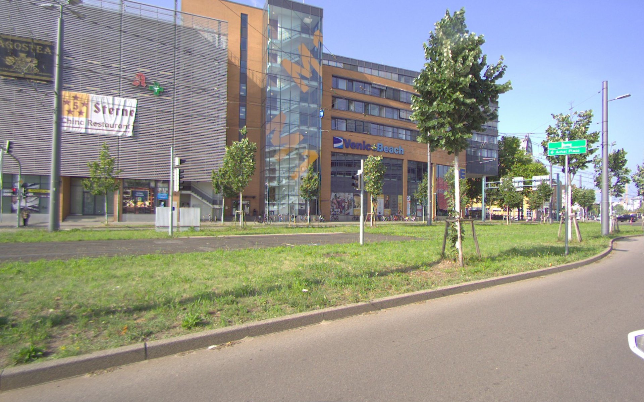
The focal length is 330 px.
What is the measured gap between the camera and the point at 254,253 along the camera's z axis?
10.4 meters

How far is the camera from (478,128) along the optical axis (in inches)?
335

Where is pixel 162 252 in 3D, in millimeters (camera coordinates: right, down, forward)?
(-5380, 1553, 10940)

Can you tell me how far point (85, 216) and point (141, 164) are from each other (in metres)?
7.83

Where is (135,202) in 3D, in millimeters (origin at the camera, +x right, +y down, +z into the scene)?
(-21096, -135, 36762)

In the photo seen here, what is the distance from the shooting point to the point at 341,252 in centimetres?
1100

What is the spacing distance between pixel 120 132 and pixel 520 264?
39538mm

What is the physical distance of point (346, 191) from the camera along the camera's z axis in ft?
174

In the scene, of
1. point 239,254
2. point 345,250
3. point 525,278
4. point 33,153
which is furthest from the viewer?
point 33,153

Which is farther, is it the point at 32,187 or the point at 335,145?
the point at 335,145

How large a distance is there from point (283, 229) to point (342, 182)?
31623 millimetres

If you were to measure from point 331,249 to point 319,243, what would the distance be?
5.84 ft

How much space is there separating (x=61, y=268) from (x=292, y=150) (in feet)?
130

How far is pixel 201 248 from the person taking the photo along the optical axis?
12158 mm

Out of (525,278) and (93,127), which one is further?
(93,127)

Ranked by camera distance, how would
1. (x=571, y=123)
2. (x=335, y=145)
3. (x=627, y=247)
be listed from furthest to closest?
(x=335, y=145) → (x=571, y=123) → (x=627, y=247)

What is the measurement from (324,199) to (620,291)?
45295mm

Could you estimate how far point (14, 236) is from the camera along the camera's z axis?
14734 mm

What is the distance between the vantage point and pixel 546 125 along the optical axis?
16131 mm

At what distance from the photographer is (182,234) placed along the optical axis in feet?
57.6

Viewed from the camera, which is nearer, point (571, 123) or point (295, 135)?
point (571, 123)

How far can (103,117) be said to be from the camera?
35.1m

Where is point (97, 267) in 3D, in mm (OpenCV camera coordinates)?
(-5304, 1444, 7703)
